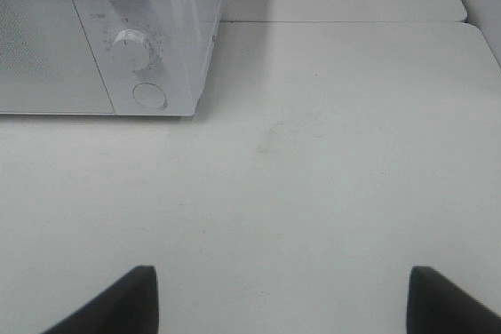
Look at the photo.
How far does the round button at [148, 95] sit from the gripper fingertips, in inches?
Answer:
16.7in.
